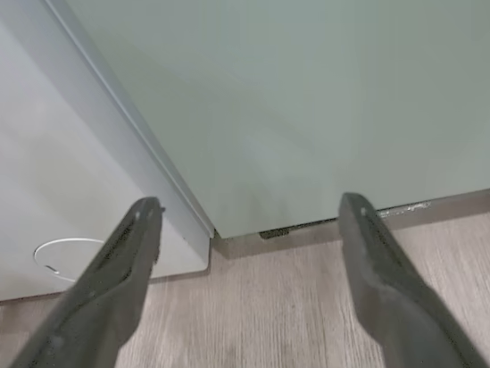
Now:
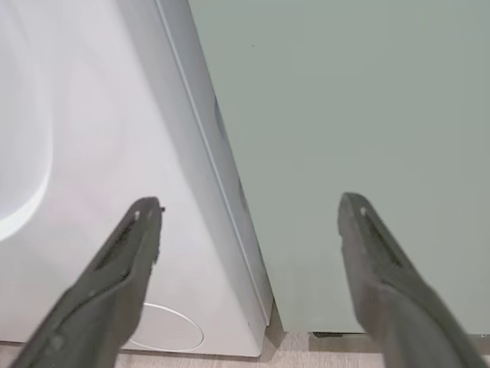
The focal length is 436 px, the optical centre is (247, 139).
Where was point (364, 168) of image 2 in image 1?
[251, 35]
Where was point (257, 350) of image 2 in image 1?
[204, 264]
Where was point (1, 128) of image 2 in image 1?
out of view
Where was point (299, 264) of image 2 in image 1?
[215, 165]
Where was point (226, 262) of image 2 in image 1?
[137, 177]
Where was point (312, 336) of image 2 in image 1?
[258, 238]
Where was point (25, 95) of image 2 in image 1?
out of view
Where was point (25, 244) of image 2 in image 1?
out of view
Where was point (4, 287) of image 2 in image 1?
out of view
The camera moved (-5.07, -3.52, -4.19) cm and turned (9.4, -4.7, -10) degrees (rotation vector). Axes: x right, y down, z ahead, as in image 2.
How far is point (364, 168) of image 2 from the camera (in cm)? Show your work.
Match in image 1: (251, 35)
Lens distortion: small
Without the rotation = (251, 35) rotated by (-9.4, 4.7, 10) degrees = (298, 113)
Shift in x = 298 - 364 = -66 px
Pixels from centre = 298 - 247 = 51 px
Depth = (focal length · move right - pixels from centre · move ahead) / shift = (436 · (-5.07) - 51 · (-4.19)) / (-66) = (-2210.52 - (-213.69)) / (-66) = -1996.83 / (-66) = 30.3 cm
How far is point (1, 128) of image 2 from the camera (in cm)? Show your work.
Match in image 1: out of view, so can't triangulate
Depth by eye ≈ 34.6 cm
